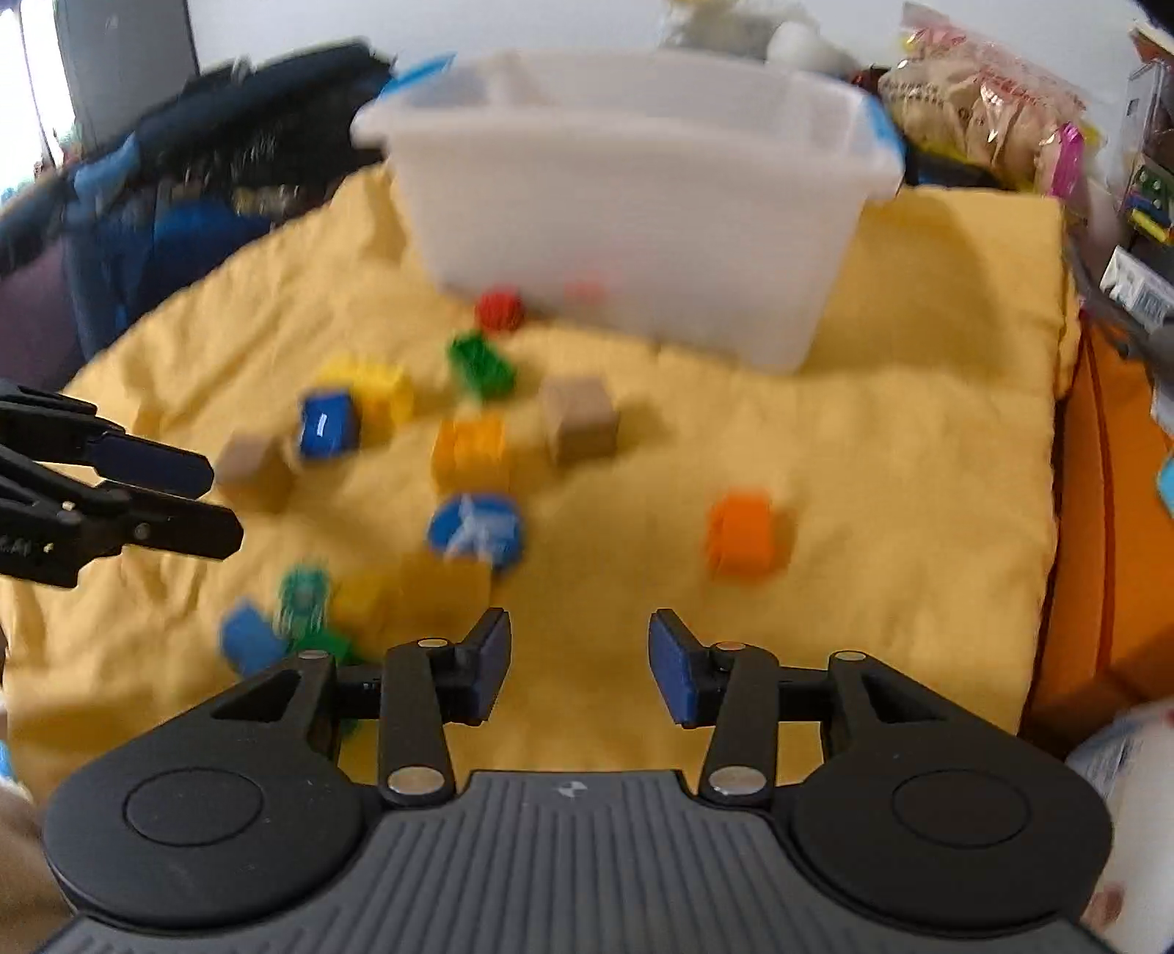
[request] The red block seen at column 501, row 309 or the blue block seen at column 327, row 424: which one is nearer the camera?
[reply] blue block
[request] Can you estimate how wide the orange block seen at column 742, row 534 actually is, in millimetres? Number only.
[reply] 27
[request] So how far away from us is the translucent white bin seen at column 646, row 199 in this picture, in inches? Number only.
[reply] 9
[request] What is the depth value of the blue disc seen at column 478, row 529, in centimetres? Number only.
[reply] 22
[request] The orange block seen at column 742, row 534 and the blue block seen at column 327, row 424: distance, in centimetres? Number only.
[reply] 20
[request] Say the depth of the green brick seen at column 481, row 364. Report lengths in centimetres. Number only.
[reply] 27
